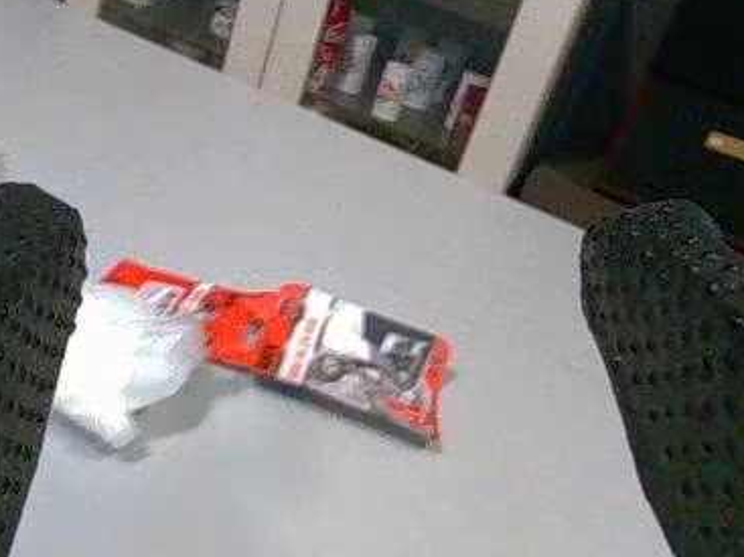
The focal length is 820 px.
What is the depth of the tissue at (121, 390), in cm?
28.4
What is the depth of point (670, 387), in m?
0.08
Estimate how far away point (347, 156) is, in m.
0.60
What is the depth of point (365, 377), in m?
0.35
